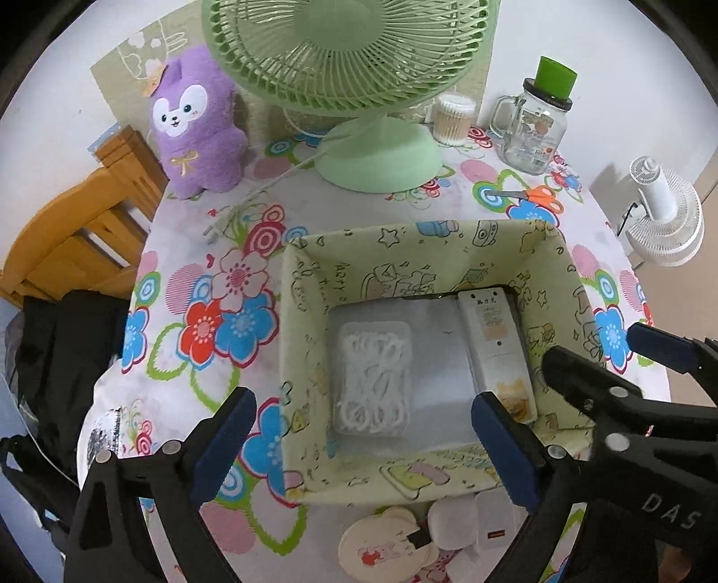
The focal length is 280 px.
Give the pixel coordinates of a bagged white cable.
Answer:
[374,382]

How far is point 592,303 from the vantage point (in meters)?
0.241

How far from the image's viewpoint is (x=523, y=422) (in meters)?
0.178

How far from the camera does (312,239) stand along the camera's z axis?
0.539ft

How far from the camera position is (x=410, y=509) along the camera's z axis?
0.182m

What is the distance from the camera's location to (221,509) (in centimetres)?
18.3

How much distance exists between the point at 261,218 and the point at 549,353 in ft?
1.031

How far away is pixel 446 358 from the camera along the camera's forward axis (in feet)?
0.734

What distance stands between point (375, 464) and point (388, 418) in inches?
1.43

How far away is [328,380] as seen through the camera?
0.195 m

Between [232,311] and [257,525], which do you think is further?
[232,311]

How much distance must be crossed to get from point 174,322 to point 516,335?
342 millimetres

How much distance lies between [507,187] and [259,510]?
466 millimetres

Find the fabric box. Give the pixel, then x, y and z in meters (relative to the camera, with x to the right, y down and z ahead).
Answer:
(421, 358), at (0.050, 0.038, 0.224)

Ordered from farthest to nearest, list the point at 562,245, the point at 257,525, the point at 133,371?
the point at 133,371 > the point at 257,525 > the point at 562,245

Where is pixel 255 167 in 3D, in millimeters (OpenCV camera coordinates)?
(-158, -215, 344)

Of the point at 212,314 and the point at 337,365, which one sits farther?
the point at 212,314

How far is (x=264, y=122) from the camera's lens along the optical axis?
337mm

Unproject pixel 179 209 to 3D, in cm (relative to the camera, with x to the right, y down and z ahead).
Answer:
(-27.2, -15.6, 32.5)
